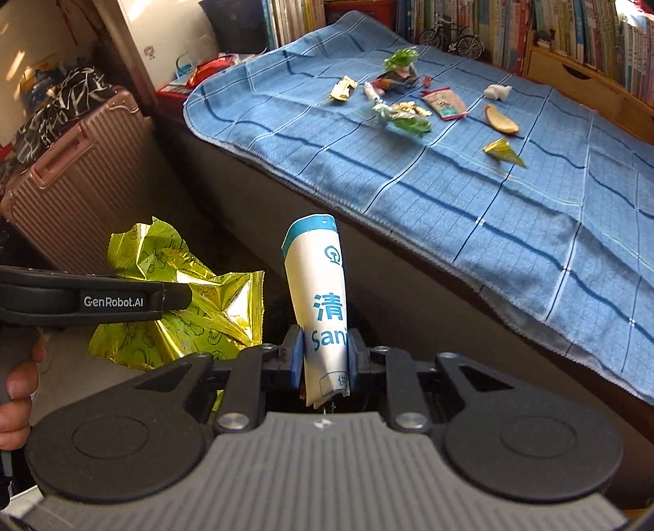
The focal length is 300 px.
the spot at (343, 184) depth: 0.339 m
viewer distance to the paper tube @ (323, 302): 0.138 m
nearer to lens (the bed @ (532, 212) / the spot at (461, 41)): the bed @ (532, 212)
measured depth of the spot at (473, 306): 0.295 m
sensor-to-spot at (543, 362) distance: 0.246 m
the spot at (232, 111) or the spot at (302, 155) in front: the spot at (302, 155)
